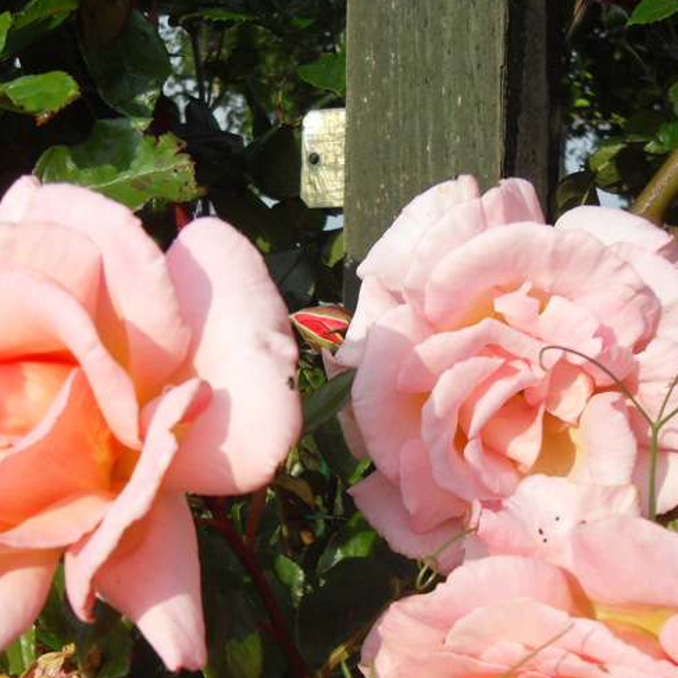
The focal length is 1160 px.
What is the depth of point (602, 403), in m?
0.26
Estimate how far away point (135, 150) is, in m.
0.36
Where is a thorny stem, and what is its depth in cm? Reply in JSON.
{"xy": [292, 650], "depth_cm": 29.2}
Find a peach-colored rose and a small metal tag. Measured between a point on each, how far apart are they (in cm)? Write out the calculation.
Peach-colored rose: pixel (31, 430), depth: about 22.9 cm
Small metal tag: pixel (324, 157), depth: about 45.1 cm
Offset across the image: about 13.0 cm
Depth offset = 45.1 - 22.9 = 22.2 cm
Straight-line distance = sqrt(offset across the image^2 + depth offset^2) = sqrt(13.0^2 + 22.2^2) = 25.7 cm
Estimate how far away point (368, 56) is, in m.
0.38
